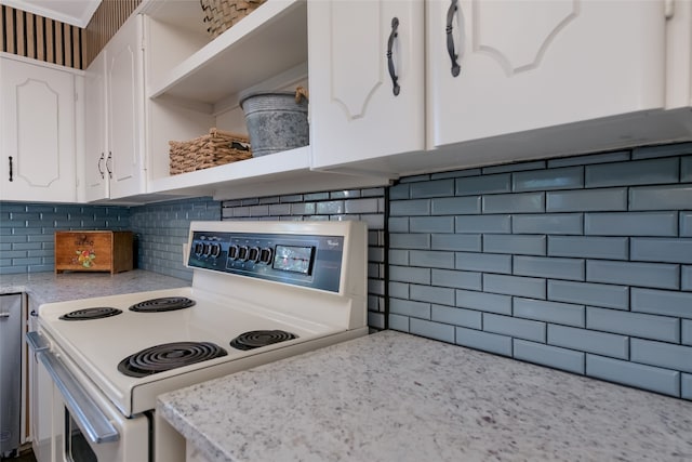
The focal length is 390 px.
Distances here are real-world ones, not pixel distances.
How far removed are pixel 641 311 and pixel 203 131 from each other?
181 centimetres

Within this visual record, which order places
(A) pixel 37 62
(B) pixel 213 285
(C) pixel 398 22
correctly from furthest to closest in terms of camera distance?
(A) pixel 37 62 > (B) pixel 213 285 > (C) pixel 398 22

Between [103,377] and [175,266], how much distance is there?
1.60 meters

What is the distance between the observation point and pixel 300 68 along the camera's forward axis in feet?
4.55

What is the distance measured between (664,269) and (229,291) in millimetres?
1299

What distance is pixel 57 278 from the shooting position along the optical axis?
7.66 ft

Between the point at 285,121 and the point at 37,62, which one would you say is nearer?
the point at 285,121

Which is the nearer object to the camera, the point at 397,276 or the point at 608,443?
the point at 608,443

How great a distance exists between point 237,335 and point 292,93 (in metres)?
0.71

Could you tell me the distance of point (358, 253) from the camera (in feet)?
3.60

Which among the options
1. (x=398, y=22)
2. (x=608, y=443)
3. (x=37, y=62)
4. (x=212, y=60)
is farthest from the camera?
(x=37, y=62)

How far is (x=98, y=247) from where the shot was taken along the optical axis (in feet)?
8.36

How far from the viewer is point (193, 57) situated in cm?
137

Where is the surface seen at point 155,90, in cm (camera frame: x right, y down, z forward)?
(-81, -60, 166)

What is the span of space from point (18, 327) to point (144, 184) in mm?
1101

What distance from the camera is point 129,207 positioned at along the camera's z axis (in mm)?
2947

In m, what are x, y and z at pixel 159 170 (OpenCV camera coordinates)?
(-0.83, -0.27, 1.74)

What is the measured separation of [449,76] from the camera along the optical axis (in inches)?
25.3

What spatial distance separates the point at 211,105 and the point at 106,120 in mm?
657

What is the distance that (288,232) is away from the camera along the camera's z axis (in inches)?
48.1

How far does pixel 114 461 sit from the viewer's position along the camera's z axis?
75 cm

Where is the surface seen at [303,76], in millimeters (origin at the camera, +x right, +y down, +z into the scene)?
(-150, -544, 1381)

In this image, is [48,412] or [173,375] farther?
[48,412]
